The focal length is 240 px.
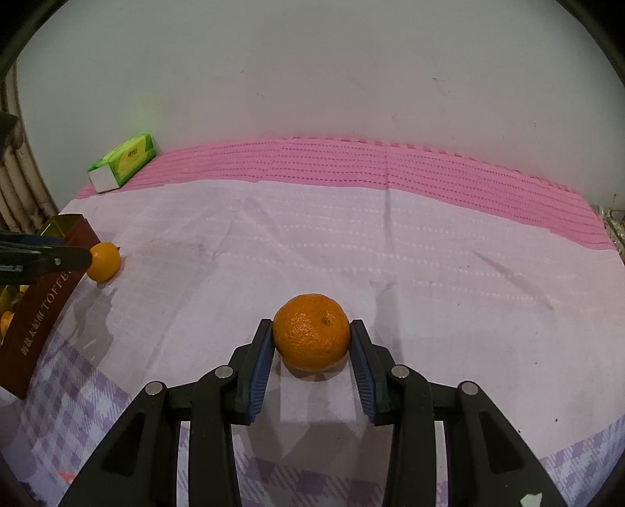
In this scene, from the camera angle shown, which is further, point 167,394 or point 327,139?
point 327,139

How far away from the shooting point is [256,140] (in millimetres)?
362

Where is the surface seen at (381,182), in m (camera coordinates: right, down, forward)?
(0.080, -0.093, 0.254)

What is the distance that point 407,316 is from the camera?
142mm

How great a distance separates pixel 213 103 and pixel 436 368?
46.8cm

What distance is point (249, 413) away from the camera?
0.209 feet

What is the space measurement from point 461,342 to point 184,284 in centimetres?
20.1

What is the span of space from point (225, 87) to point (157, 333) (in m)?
0.38

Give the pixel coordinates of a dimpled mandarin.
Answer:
[311, 332]

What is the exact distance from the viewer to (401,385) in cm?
6.9

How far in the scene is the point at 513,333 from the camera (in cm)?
12.2

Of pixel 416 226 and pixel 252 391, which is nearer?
pixel 252 391

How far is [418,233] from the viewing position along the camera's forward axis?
0.20 metres

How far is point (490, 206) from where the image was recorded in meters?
0.23

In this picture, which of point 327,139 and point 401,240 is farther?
point 327,139

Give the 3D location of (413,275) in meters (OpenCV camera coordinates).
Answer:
(0.075, 0.008, 0.165)

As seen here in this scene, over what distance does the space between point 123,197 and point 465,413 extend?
462 millimetres

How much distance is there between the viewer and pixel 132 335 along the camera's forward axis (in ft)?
0.45
